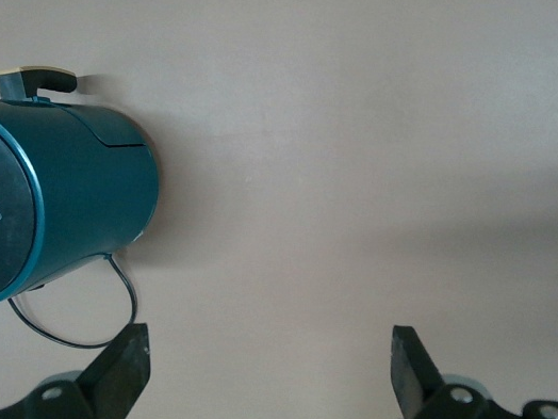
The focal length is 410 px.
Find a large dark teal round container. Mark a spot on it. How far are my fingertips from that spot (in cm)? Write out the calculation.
Where the fingertips would meet: at (270, 352), depth: about 16.4 cm
Large dark teal round container: at (54, 180), depth: about 40.8 cm
Ahead = object depth - fingertip depth = 40.8 - 16.4 = 24.4 cm
Right of the fingertips: about -23.0 cm
Down from the fingertips: about -7.8 cm
Distance = sqrt(ahead^2 + right^2 + down^2) = sqrt(24.4^2 + (-23.0)^2 + (-7.8)^2) = 34.4 cm
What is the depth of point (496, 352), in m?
0.611
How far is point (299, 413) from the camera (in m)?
0.660
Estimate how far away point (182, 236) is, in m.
0.643
